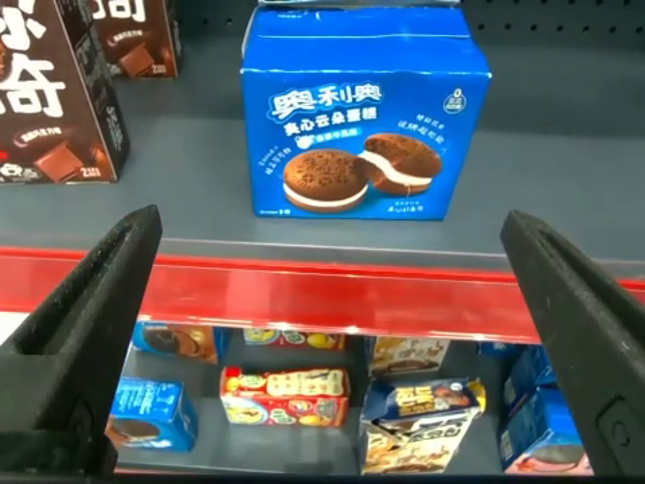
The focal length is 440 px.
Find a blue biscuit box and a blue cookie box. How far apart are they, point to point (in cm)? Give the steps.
Blue biscuit box: pixel (367, 78), depth ≈ 19.6 cm
Blue cookie box: pixel (152, 402), depth ≈ 50.2 cm
Difference in the image plane ≈ 32.1 cm
Depth difference = 50.2 − 19.6 = 30.6 cm
Total distance = √(difference in the image plane² + depth difference²) = √(32.1² + 30.6²) = 44.3 cm
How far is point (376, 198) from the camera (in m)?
0.243
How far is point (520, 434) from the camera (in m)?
0.508
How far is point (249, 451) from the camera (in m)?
0.551
